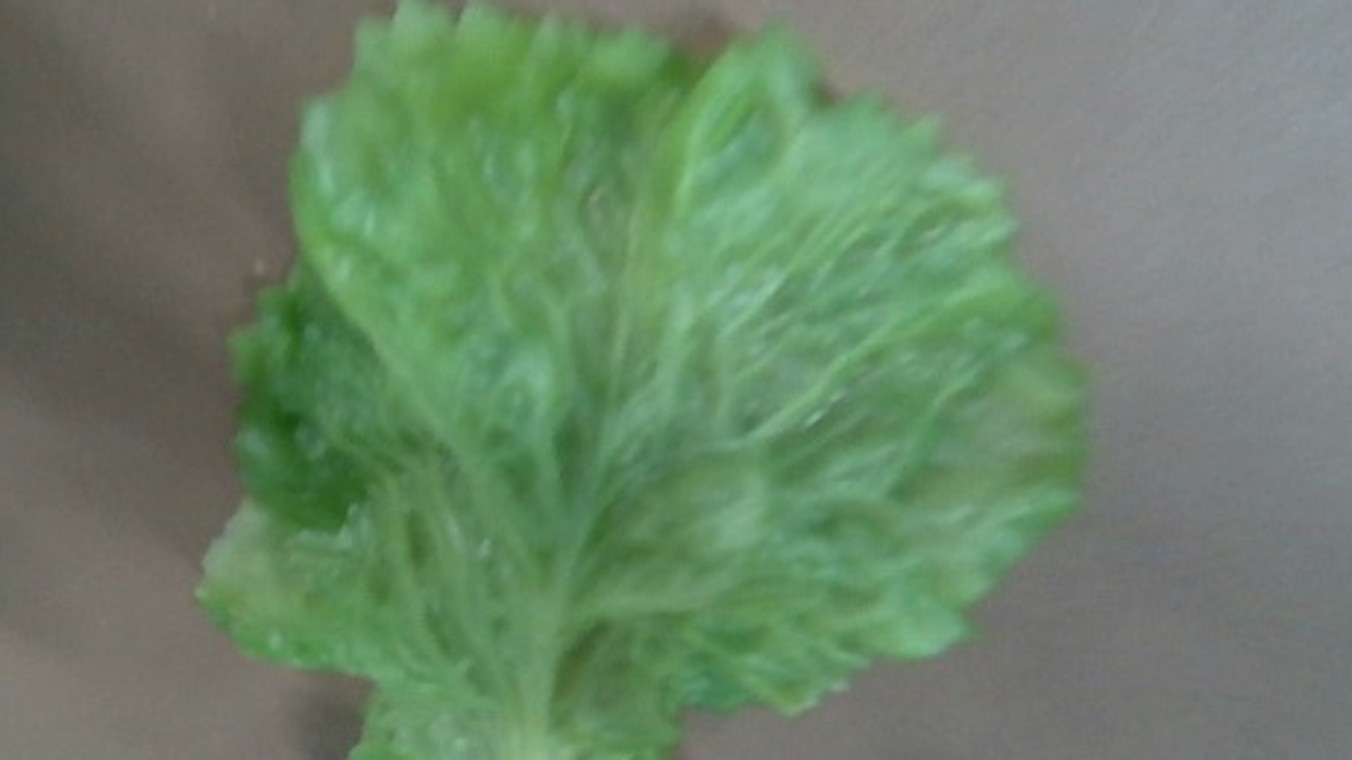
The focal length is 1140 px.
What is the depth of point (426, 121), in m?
0.134
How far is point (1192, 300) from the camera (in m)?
0.151
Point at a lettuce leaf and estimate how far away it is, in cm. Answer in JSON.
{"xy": [661, 388], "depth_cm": 14.1}
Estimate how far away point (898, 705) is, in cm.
18.2
